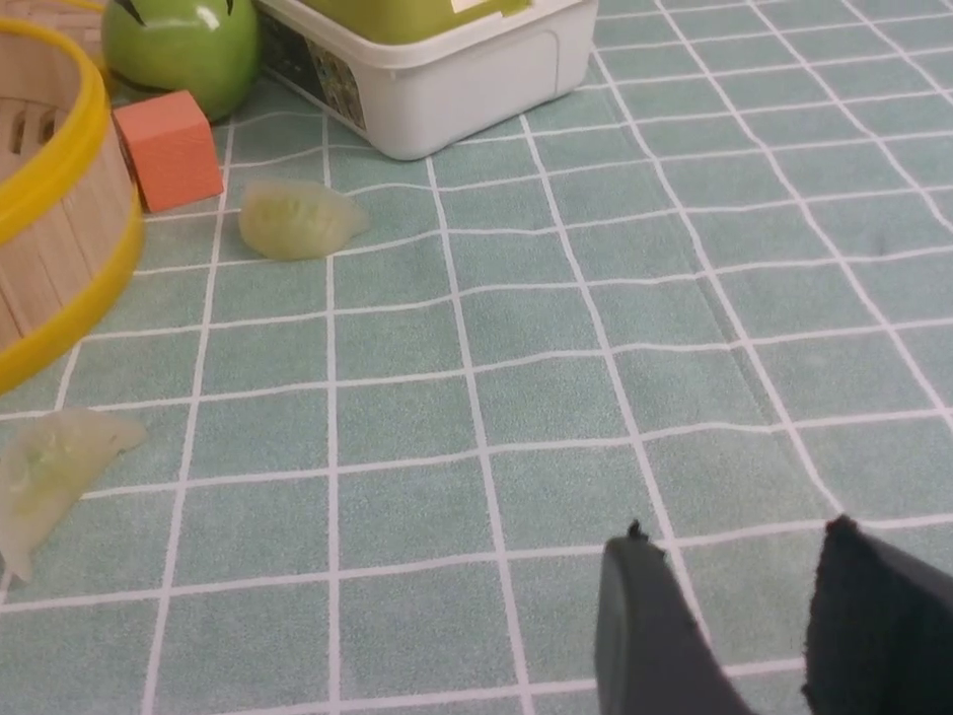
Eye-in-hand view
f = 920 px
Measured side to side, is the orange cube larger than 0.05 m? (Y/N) N.
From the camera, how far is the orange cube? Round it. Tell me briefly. 0.40 m, roughly.
